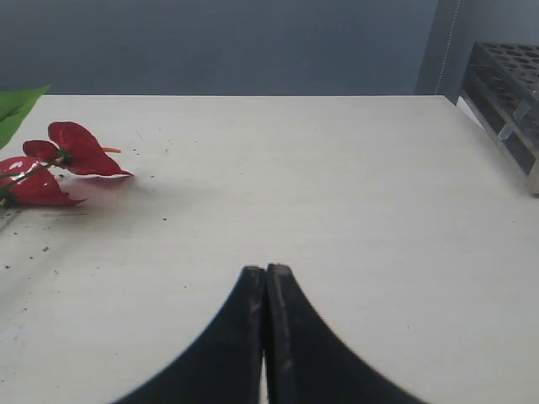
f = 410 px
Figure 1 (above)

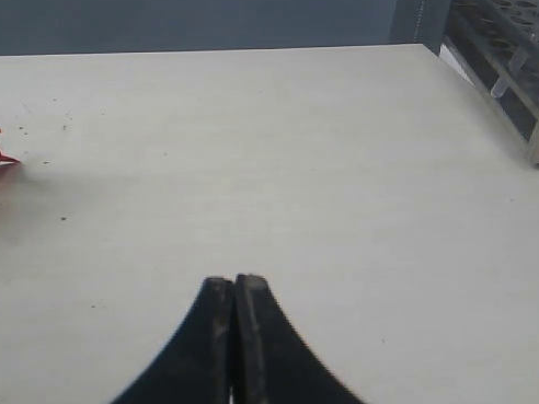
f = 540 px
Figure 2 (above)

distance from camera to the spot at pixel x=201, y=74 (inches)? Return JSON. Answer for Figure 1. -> {"estimate_in": 34.4}
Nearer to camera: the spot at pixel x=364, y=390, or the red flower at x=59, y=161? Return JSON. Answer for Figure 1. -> {"estimate": "spot at pixel x=364, y=390"}
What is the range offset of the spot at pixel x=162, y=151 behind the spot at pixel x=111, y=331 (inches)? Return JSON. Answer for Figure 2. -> {"estimate_in": 5.7}
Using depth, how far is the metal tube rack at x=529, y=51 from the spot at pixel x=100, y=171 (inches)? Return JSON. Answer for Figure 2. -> {"estimate_in": 14.7}
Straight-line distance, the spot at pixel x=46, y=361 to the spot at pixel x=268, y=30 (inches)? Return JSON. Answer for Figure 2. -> {"estimate_in": 28.3}
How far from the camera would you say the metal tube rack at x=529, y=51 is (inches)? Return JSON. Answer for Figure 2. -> {"estimate_in": 18.4}
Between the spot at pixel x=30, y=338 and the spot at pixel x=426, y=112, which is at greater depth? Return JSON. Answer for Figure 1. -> {"estimate": "spot at pixel x=426, y=112"}
